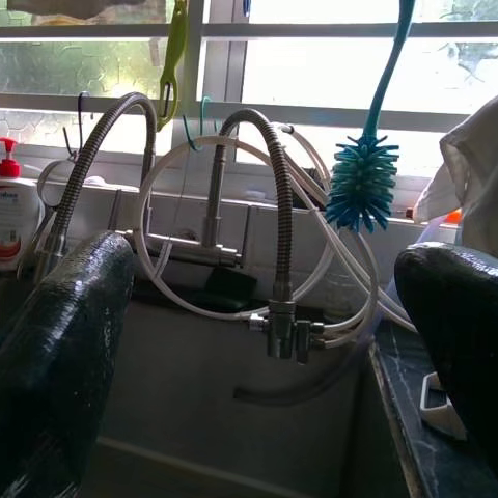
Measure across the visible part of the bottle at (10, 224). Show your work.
Physical span: about 19.2 cm
Edges: (10, 139), (10, 270)
Span in pixels = 270 - 139 = 131 px
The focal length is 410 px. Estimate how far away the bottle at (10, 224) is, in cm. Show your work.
Depth = focal length * physical span / span in pixels = 410 * 19.2 / 131 = 60.1 cm
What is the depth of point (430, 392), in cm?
34.0
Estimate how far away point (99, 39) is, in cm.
63.8
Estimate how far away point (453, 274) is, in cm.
8.0
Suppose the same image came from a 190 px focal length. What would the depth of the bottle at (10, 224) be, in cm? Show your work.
Depth = focal length * physical span / span in pixels = 190 * 19.2 / 131 = 27.8 cm
